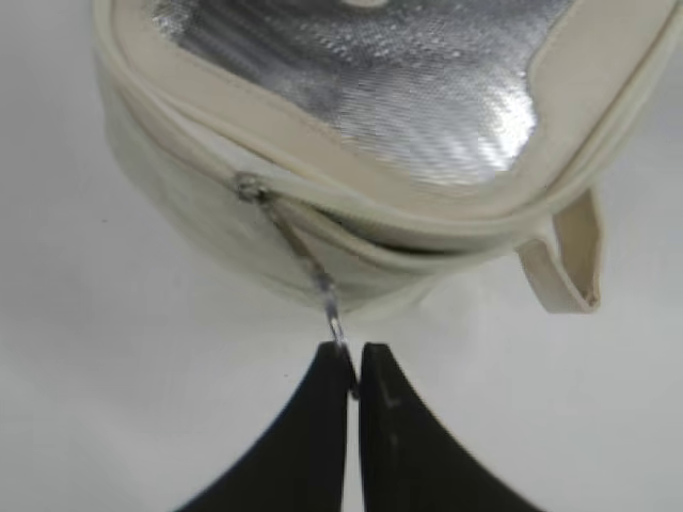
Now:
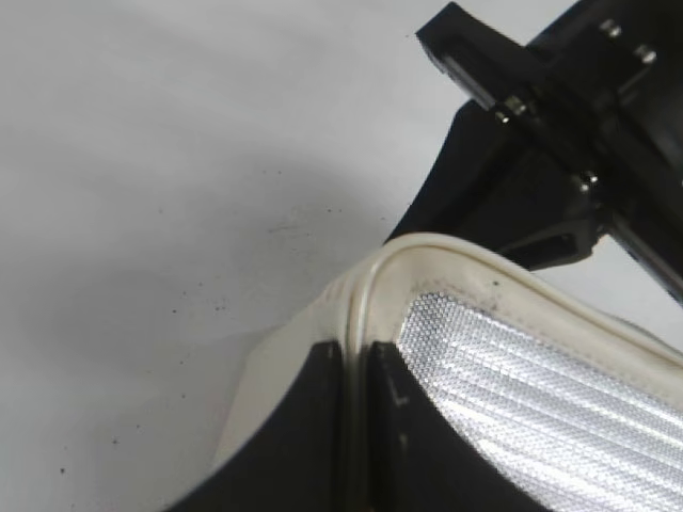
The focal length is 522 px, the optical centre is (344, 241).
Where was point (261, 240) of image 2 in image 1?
out of view
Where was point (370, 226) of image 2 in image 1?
out of view
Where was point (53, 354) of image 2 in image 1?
out of view
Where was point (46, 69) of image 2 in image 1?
out of view
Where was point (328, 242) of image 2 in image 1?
out of view
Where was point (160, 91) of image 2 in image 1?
out of view
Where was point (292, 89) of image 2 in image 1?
out of view
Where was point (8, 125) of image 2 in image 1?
out of view
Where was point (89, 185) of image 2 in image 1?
out of view
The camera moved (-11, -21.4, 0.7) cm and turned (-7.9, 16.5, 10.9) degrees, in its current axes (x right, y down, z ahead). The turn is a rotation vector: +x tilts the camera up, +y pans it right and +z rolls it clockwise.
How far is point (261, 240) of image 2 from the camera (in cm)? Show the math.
Same point in image 1: out of view, so can't triangulate
Estimated depth ≈ 23.7 cm
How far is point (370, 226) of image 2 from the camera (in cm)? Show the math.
Same point in image 1: out of view, so can't triangulate
Estimated depth ≈ 25.1 cm
